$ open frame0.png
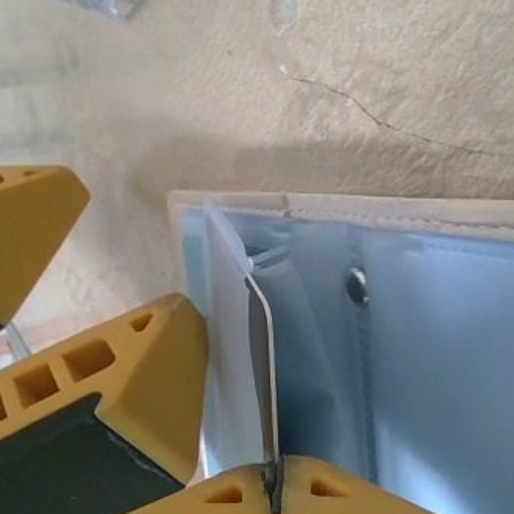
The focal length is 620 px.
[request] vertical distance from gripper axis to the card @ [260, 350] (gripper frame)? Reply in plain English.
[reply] In the tool frame, the up-or-down offset from the tool line to the card @ [260, 350] is 14 mm up.
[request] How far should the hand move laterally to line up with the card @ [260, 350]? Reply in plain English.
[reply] Taken left-right from the claw, the card @ [260, 350] is located 4 mm to the left.
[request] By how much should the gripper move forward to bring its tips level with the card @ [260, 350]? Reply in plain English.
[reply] To be level with the card @ [260, 350], the gripper must still advance 18 mm.
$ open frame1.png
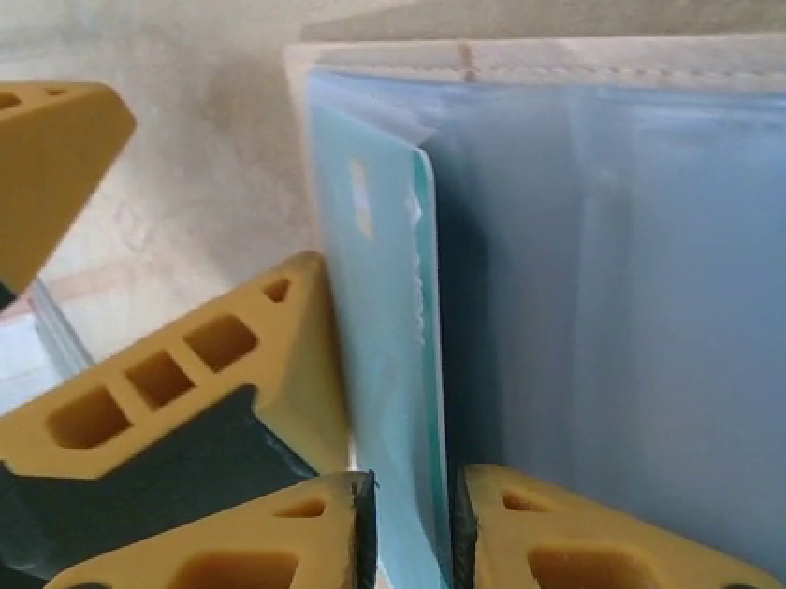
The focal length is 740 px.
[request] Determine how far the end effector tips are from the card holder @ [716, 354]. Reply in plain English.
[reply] The straight-line distance between the gripper tips and the card holder @ [716, 354] is 42 mm.
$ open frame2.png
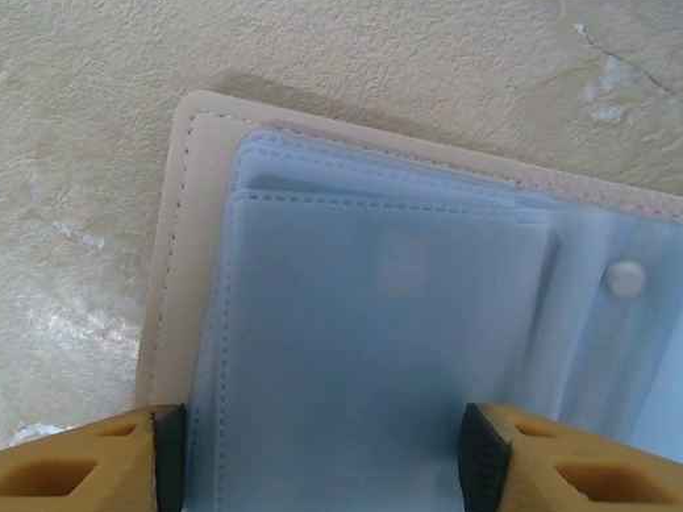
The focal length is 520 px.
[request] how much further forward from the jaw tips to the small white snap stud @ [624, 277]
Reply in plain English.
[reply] The gripper's remaining advance to be level with the small white snap stud @ [624, 277] is 9 mm.
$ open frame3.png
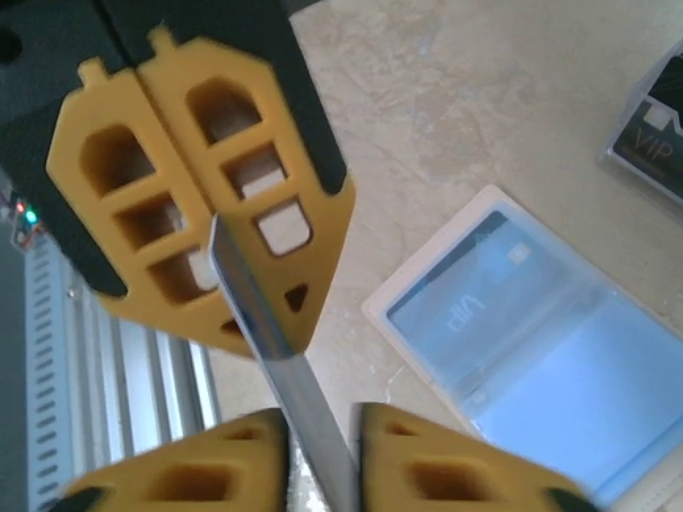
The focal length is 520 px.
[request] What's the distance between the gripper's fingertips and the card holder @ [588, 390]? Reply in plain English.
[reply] Distance from the fingertips to the card holder @ [588, 390]: 196 mm.
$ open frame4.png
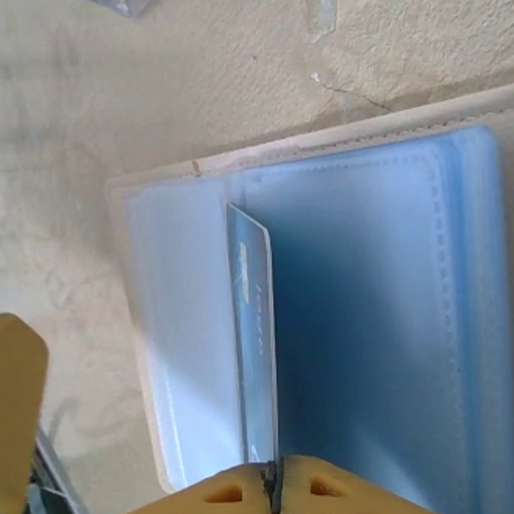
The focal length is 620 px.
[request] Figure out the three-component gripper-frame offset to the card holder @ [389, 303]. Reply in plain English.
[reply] Along the gripper's own axes, the card holder @ [389, 303] is offset from the fingertips by 18 mm to the right, 22 mm up and 19 mm forward.
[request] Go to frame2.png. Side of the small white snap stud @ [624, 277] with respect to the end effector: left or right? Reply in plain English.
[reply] Aligning the TCP with the small white snap stud @ [624, 277] requires a shift to the right.
